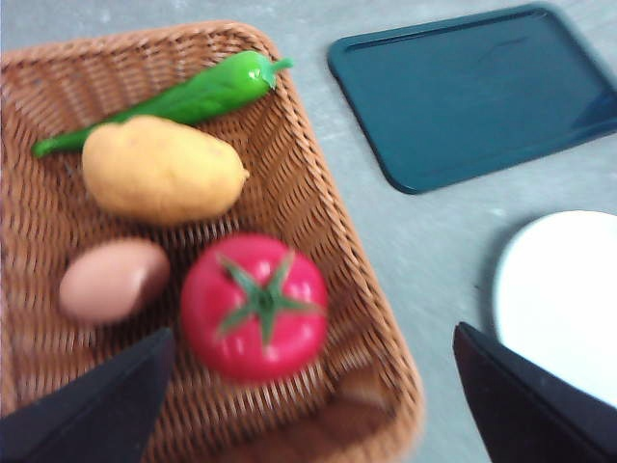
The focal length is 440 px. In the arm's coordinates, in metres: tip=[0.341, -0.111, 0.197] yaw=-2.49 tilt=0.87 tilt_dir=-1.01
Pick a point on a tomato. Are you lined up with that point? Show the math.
Tomato: at (253, 305)
Spot straight below the gripper: (291, 412)
Gap right in the picture ≈ -0.023 m
Gap up in the picture ≈ 0.040 m
Picture right, in the arm's axes = (cos(yaw), sin(yaw)) = (cos(-2.49), sin(-2.49)) = (-0.795, -0.606)
Picture up, in the arm's axes = (-sin(yaw), cos(yaw)) = (0.606, -0.795)
Move = gap right × picture right + gap up × picture up = -0.023 × (-0.795, -0.606) + 0.040 × (0.606, -0.795) = (0.043, -0.018) m
Goal = tip + move = (0.341, -0.111) + (0.043, -0.018) = (0.384, -0.129) m
Distance to move = √(0.043² + (-0.018)²) = 0.047 m
Lined up (within 0.02 m)? 0.047 ≥ 0.02, so no
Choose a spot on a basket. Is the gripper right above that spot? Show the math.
Basket: at (318, 184)
Spot straight below the gripper: (291, 412)
Gap right in the picture ≈ 0.012 m
Gap up in the picture ≈ 0.124 m
Picture right, in the arm's axes = (cos(yaw), sin(yaw)) = (cos(-2.49), sin(-2.49)) = (-0.795, -0.606)
Picture up, in the arm's axes = (-sin(yaw), cos(yaw)) = (0.606, -0.795)
Move = gap right × picture right + gap up × picture up = 0.012 × (-0.795, -0.606) + 0.124 × (0.606, -0.795) = (0.066, -0.106) m
Goal = tip + move = (0.341, -0.111) + (0.066, -0.106) = (0.407, -0.217) m
Distance to move = √(0.066² + (-0.106)²) = 0.125 m
Lined up (within 0.02 m)? 0.125 ≥ 0.02, so no
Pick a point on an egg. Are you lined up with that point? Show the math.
Egg: at (114, 278)
Spot straight below the gripper: (291, 412)
Gap right in the picture ≈ -0.102 m
Gap up in the picture ≈ 0.064 m
Picture right, in the arm's axes = (cos(yaw), sin(yaw)) = (cos(-2.49), sin(-2.49)) = (-0.795, -0.606)
Picture up, in the arm's axes = (-sin(yaw), cos(yaw)) = (0.606, -0.795)
Move = gap right × picture right + gap up × picture up = -0.102 × (-0.795, -0.606) + 0.064 × (0.606, -0.795) = (0.120, 0.011) m
Goal = tip + move = (0.341, -0.111) + (0.120, 0.011) = (0.461, -0.100) m
Distance to move = √(0.120² + 0.011²) = 0.121 m
Lined up (within 0.02 m)? 0.121 ≥ 0.02, so no
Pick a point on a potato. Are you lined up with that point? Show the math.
Potato: at (162, 171)
Spot straight below the gripper: (291, 412)
Gap right in the picture ≈ -0.080 m
Gap up in the picture ≈ 0.120 m
Picture right, in the arm's axes = (cos(yaw), sin(yaw)) = (cos(-2.49), sin(-2.49)) = (-0.795, -0.606)
Picture up, in the arm's axes = (-sin(yaw), cos(yaw)) = (0.606, -0.795)
Move = gap right × picture right + gap up × picture up = -0.080 × (-0.795, -0.606) + 0.120 × (0.606, -0.795) = (0.136, -0.047) m
Goal = tip + move = (0.341, -0.111) + (0.136, -0.047) = (0.477, -0.158) m
Distance to move = √(0.136² + (-0.047)²) = 0.144 m
Lined up (within 0.02 m)? 0.144 ≥ 0.02, so no
